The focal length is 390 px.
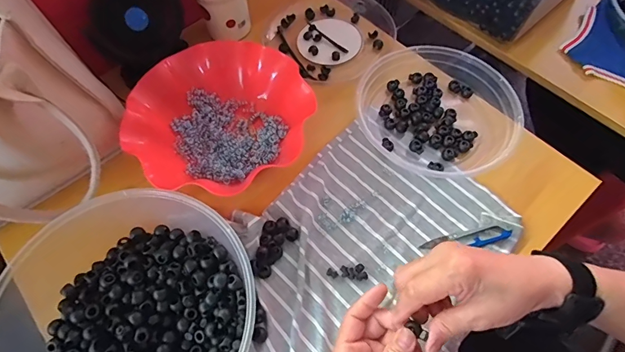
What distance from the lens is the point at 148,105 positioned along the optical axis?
19.59 inches

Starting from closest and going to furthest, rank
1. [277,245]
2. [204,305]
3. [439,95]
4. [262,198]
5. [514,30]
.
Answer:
[204,305] → [277,245] → [262,198] → [439,95] → [514,30]

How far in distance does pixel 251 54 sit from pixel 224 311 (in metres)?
0.345

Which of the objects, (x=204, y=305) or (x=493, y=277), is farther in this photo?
(x=204, y=305)

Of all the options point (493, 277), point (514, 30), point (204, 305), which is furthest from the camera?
point (514, 30)

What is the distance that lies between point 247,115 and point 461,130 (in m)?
0.288

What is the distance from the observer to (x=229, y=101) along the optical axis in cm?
54.7

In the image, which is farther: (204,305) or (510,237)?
(510,237)

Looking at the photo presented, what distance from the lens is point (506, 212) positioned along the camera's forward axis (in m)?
0.459

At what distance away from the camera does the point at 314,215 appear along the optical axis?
0.462 m

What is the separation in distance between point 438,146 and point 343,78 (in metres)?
0.168

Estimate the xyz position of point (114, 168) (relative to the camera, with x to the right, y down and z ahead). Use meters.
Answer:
(-0.254, -0.009, 0.499)

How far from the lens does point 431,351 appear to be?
0.331 m

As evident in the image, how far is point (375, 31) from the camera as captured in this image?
60.5 centimetres

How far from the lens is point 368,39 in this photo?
60.6cm

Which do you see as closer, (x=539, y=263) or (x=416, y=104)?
(x=539, y=263)

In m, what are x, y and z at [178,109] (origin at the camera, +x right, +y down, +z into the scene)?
(-0.181, -0.090, 0.525)

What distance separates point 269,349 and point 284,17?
0.493 meters

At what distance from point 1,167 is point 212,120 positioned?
0.238m

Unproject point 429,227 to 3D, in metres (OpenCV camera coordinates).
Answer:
(0.138, 0.060, 0.457)

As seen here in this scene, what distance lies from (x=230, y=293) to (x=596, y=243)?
957 mm

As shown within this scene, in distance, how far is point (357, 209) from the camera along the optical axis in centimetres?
46.8

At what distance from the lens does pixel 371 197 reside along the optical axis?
1.560 feet
